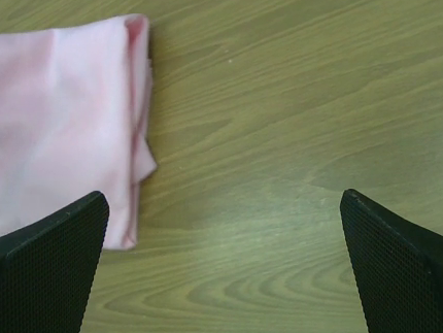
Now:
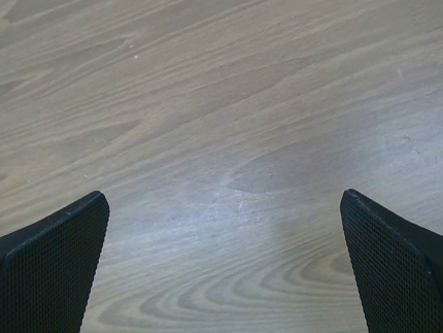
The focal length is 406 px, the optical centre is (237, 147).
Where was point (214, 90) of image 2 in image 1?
[302, 92]
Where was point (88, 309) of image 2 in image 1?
[175, 288]
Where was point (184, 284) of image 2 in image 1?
[266, 272]
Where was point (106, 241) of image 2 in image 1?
[196, 227]
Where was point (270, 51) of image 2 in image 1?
[358, 56]
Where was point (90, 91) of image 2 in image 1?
[187, 91]
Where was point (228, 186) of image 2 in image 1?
[311, 183]
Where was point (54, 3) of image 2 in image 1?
[159, 13]
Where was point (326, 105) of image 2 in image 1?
[412, 109]
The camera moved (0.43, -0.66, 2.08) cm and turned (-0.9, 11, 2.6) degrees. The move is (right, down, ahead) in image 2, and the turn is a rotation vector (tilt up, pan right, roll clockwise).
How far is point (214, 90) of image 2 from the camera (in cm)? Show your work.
Same point in image 1: (302, 92)
Lens distortion: small
Without the rotation = (302, 92) rotated by (0.9, -11, -2.6) degrees = (221, 85)
Shift in x = 221 − 214 = 7 px, too small to triangulate
Depth ≈ 29.6 cm
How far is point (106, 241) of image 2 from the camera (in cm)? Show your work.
Same point in image 1: (196, 227)
Lens distortion: small
Without the rotation = (196, 227) rotated by (0.9, -11, -2.6) degrees = (119, 227)
Shift in y = 227 − 241 = -14 px
Pixels from centre = 227 − 147 = 80 px
Depth = (focal length × move down − pixels from centre × move ahead) ÷ shift = (406 × (-0.66) − 80 × 2.08) ÷ (-14) = (-267.96 − 166.4) ÷ (-14) = -434.36 ÷ (-14) = 31.0 cm
